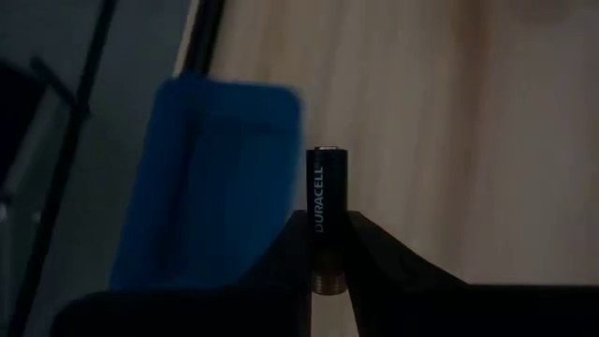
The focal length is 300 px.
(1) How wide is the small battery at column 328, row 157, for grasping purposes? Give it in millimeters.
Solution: 12 millimeters
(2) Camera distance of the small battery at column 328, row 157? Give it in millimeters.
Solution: 94 millimeters
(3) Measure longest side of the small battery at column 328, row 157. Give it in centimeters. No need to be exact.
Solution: 5 centimeters
